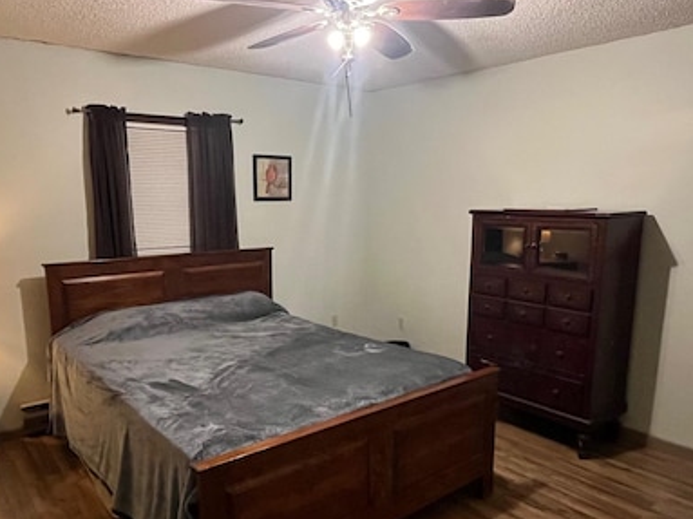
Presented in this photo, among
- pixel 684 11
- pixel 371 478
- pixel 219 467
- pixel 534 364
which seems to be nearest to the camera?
pixel 219 467

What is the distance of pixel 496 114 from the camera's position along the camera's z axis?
407 cm

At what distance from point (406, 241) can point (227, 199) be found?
166 centimetres

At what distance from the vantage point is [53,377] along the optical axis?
3246mm

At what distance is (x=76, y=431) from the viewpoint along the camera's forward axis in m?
2.78

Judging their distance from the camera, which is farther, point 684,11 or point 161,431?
point 684,11

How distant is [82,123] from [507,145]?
2.99 m

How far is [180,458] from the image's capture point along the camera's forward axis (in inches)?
71.7

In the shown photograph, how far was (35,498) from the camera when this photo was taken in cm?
263

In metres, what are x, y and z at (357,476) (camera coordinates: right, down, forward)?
(0.04, 0.92, 2.18)

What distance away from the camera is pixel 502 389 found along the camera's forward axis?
143 inches

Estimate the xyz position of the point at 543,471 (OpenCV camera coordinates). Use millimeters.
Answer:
(1142, 1238, 3057)

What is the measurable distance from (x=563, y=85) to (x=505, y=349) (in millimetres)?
1798

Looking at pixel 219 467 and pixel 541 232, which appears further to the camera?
pixel 541 232

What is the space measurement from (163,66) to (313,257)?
1.99m

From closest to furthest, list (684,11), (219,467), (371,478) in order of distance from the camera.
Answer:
(219,467) < (371,478) < (684,11)

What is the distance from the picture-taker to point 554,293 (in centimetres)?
330

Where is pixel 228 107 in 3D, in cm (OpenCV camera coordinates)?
(-93, -118, 423)

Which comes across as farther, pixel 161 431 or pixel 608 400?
pixel 608 400

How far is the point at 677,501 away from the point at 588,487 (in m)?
0.41

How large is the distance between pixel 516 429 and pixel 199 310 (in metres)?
2.34

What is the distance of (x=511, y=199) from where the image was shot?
13.2 ft

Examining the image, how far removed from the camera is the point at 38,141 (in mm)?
3385
